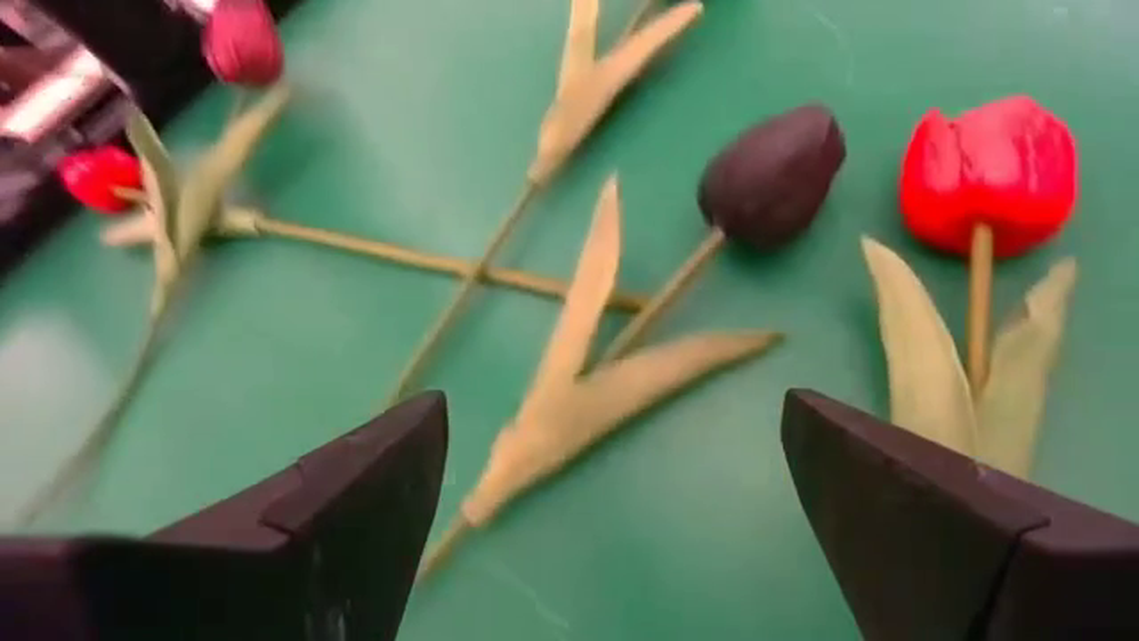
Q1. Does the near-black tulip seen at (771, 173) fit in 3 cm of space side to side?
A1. no

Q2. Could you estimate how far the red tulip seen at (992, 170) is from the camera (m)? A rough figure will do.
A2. 0.14

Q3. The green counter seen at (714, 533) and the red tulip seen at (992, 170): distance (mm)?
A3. 116

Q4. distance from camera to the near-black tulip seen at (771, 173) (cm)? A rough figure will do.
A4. 16

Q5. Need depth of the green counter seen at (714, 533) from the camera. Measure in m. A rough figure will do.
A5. 0.15

